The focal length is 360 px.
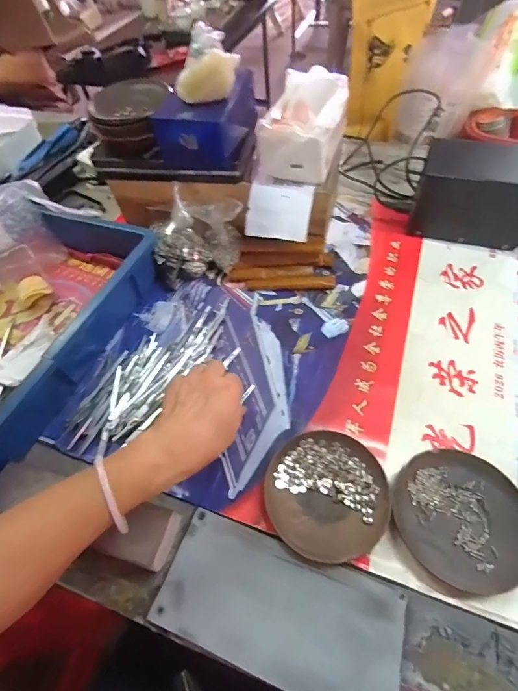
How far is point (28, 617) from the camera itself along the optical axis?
2.139 ft

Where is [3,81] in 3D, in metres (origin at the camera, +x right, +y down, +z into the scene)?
(-0.716, -0.739, 1.012)

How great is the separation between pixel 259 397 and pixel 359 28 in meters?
0.614

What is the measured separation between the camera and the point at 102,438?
0.395 metres

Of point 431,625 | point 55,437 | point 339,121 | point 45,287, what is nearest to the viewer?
point 431,625

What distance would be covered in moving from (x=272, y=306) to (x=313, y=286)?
0.068 meters

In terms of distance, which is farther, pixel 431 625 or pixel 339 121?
pixel 339 121

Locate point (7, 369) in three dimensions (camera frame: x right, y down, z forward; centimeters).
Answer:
(-30.1, 2.9, 43.2)

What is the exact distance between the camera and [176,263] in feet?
1.700

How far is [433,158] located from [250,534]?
0.541 metres

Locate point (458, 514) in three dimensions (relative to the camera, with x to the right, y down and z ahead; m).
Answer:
(0.184, 0.156, 0.332)

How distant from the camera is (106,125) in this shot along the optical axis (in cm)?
47.9

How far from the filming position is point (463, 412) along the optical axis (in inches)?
15.55

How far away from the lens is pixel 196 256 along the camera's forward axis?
1.717 feet

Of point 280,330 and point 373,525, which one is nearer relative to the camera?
point 373,525

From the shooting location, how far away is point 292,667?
27.7 cm

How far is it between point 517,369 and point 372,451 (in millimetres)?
203

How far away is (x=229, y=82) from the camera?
1.413 feet

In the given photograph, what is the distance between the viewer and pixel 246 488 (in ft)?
1.192

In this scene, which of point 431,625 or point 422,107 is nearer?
point 431,625

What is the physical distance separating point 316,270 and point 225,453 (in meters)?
0.291

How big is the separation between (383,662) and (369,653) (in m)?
0.013

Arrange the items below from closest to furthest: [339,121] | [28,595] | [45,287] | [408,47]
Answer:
[28,595]
[339,121]
[45,287]
[408,47]
